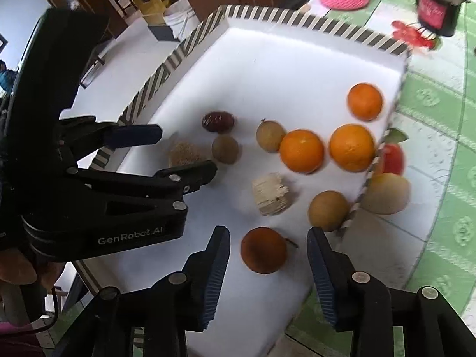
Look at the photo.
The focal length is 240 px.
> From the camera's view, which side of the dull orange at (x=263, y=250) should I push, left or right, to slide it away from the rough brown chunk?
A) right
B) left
B) left
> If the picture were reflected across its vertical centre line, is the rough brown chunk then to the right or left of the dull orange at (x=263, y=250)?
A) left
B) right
B) right
